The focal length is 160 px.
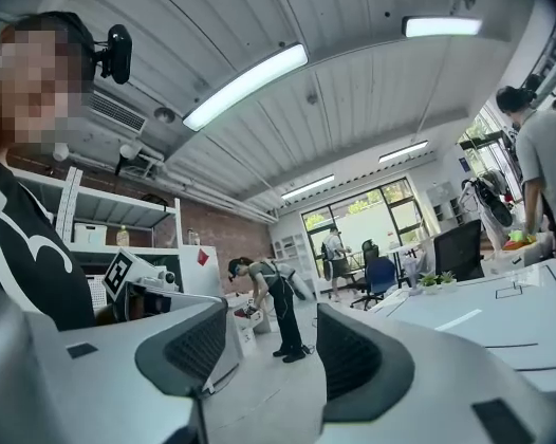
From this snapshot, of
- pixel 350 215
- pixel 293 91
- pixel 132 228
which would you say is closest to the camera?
pixel 132 228

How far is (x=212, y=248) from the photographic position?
5.976 ft

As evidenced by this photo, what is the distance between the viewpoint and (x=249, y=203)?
160.71 inches

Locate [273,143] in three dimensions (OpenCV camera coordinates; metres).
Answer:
(-0.064, -1.256, 2.408)

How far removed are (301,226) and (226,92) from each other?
4.016 metres

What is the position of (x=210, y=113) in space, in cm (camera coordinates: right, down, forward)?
(-59.1, -99.3, 122.4)

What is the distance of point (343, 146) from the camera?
285.8cm

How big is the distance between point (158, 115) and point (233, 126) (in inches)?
39.74

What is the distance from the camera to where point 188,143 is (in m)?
1.628

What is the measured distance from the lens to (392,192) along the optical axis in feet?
13.892

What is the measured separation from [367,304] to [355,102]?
3.115 meters

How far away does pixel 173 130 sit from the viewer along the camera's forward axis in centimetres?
159.2

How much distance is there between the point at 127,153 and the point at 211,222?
186.6cm

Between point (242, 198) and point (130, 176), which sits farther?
point (242, 198)

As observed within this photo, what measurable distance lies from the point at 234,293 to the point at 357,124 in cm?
363.7

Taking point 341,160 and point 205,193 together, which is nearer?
point 205,193

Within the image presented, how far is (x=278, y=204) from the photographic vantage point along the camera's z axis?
4683mm

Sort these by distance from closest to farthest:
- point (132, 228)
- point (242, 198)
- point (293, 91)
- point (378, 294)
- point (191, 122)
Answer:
1. point (191, 122)
2. point (132, 228)
3. point (293, 91)
4. point (378, 294)
5. point (242, 198)

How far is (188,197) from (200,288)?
1.585 metres

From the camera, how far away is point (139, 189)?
1.676 metres

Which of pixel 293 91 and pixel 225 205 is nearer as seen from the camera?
pixel 293 91

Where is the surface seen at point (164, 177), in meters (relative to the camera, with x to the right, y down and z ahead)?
(-1.504, -0.617, 1.802)

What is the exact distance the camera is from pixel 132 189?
1587 mm
